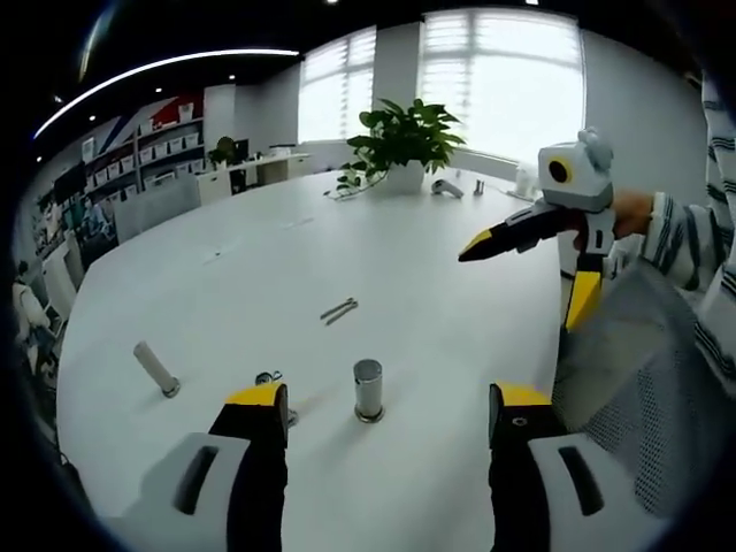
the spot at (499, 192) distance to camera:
1078 millimetres.
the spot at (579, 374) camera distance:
210 millimetres.
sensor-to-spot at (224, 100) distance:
2976 millimetres.
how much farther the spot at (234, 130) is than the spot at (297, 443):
3310 millimetres.
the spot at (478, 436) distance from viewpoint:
168 millimetres.
